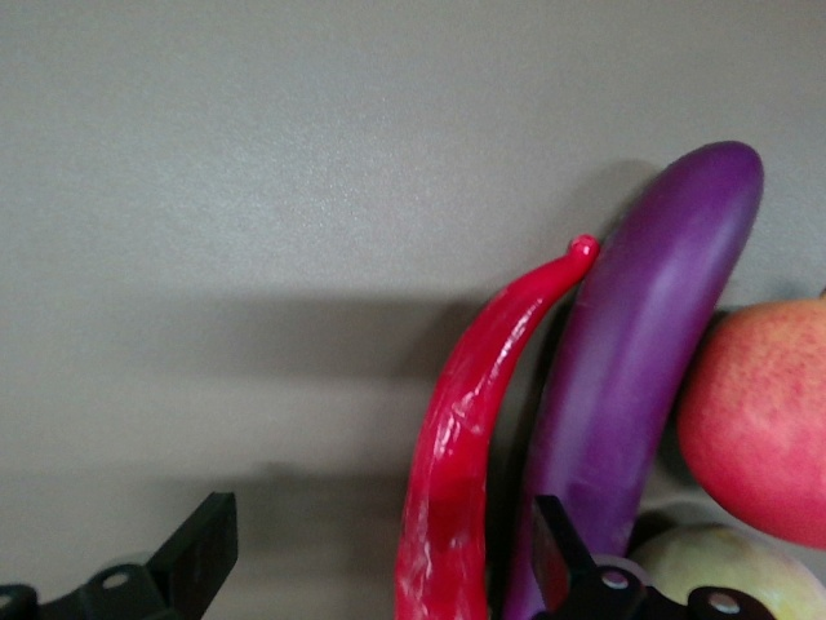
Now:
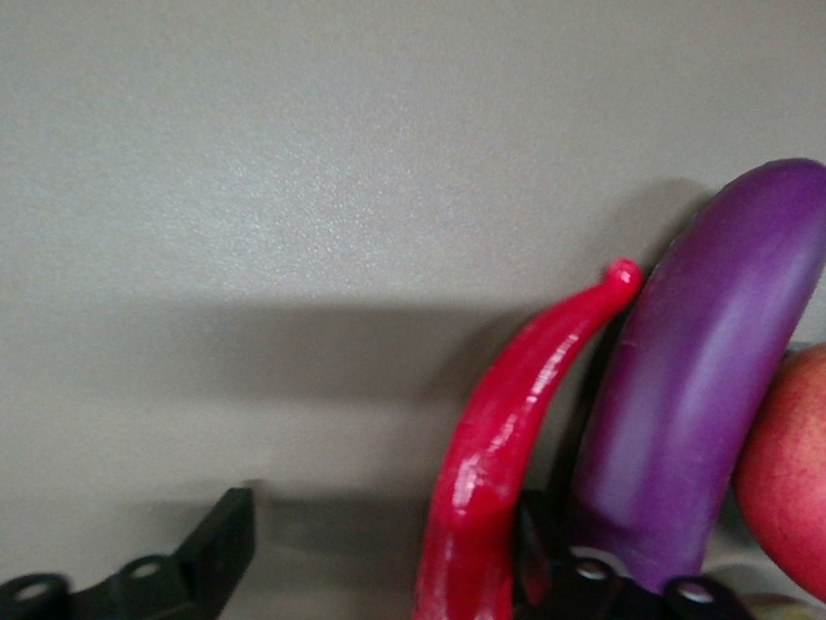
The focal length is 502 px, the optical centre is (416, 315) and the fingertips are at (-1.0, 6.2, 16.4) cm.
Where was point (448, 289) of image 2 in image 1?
[426, 260]
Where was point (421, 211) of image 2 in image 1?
[402, 190]
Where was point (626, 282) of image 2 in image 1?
[585, 254]
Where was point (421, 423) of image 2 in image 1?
[399, 392]
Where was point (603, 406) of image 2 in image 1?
[560, 360]
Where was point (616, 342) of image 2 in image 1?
[572, 305]
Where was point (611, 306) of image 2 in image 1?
[570, 276]
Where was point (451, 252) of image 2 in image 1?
[428, 226]
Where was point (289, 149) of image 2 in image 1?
[285, 136]
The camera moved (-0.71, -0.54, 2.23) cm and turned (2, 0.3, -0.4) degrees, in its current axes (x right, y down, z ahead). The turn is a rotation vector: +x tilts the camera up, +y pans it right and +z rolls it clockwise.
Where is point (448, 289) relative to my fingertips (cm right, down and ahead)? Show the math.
Same point in image 1: (426, 260)
Lens distortion: small
Corrected for the turn = (426, 260) rotated by (-2, -0.3, 0.4) degrees = (424, 278)
Shift in x = 424 - 448 = -24 px
Pixels from centre = 424 - 416 = 8 px
Depth = (focal length * move right - pixels from centre * move ahead) / shift = (502 * (-0.71) - 8 * 2.23) / (-24) = (-356.42 - 17.84) / (-24) = -374.26 / (-24) = 15.6 cm
Right of the camera = (x - centre x) * depth / focal length = (448 - 416) * 15.6 / 502 = 1.0 cm
Down from the camera = (y - centre y) * depth / focal length = (289 - 315) * 15.6 / 502 = -0.8 cm
From the fingertips = (right, down, depth) - fingertips = (1.0, -0.8, 15.6) - (-1.0, 6.2, 16.4) = (2.0, -7.0, -0.8) cm
Between the fingers? no
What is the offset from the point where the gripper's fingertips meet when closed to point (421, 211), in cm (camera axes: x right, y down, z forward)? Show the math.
Same point in image 1: (402, 190)
Lens distortion: small
Corrected for the turn = (402, 190) rotated by (-2, -0.3, 0.4) degrees = (400, 208)
Shift in x = 400 - 421 = -21 px
Pixels from centre = 400 - 416 = -16 px
Depth = (focal length * move right - pixels from centre * move ahead) / shift = (502 * (-0.71) - (-16) * 2.23) / (-21) = (-356.42 - (-35.68)) / (-21) = -320.74 / (-21) = 15.3 cm
Right of the camera = (x - centre x) * depth / focal length = (421 - 416) * 15.3 / 502 = 0.2 cm
Down from the camera = (y - centre y) * depth / focal length = (211 - 315) * 15.3 / 502 = -3.2 cm
From the fingertips = (right, down, depth) - fingertips = (0.2, -3.2, 15.3) - (-1.0, 6.2, 16.4) = (1.2, -9.4, -1.1) cm
Between the fingers? no
